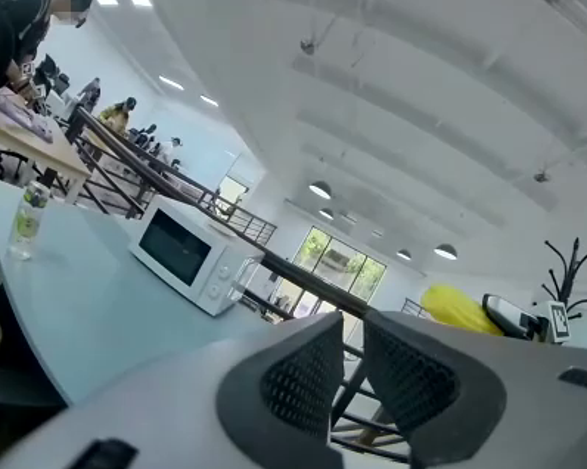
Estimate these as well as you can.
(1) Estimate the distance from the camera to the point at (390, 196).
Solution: 579 cm
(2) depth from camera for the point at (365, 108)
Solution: 343 cm
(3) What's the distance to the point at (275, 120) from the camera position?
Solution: 452 cm
